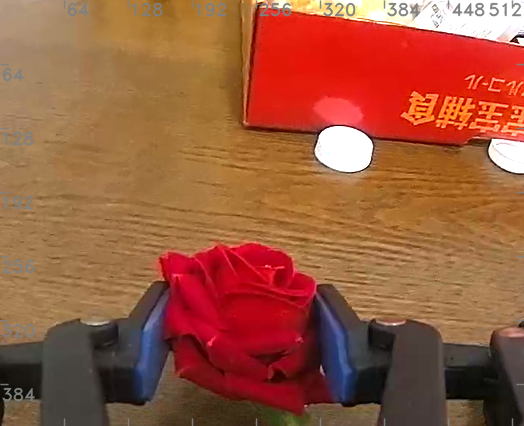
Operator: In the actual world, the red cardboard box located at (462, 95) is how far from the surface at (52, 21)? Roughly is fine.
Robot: Best guess: 30 cm.
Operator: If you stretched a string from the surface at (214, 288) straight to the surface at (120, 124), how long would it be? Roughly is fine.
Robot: My estimate is 19 cm.
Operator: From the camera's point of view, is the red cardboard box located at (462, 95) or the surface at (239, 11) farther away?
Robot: The surface at (239, 11), by depth.
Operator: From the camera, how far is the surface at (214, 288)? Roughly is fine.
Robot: Close to 14 cm.
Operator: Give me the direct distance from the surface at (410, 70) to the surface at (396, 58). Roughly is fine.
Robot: Roughly 1 cm in a straight line.
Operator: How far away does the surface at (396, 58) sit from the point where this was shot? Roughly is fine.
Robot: Approximately 28 cm.
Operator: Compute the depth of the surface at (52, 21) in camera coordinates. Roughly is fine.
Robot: Roughly 40 cm.
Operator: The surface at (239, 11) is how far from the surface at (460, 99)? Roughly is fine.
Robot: It comes to 22 cm.
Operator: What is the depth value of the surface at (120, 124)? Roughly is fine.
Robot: Roughly 30 cm from the viewpoint.
